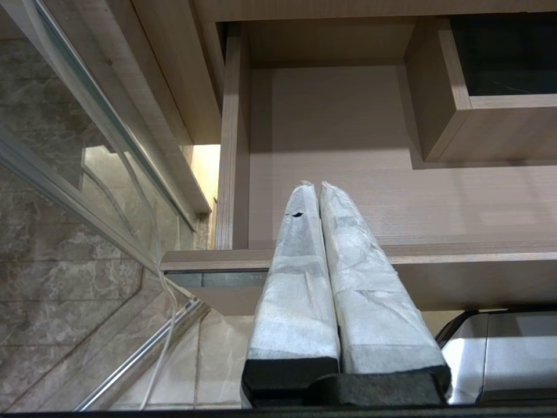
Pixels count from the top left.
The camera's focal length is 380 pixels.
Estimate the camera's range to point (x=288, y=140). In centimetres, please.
About 52.0 centimetres from the camera.
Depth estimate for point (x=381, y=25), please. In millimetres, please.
It's about 509 millimetres away.
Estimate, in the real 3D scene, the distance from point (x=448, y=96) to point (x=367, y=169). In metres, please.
The distance is about 0.132 metres.
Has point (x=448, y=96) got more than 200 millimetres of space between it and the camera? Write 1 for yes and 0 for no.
1
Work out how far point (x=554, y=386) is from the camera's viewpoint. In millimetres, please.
Approximately 390 millimetres.
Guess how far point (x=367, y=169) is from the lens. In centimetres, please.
Looks like 49.8 centimetres.
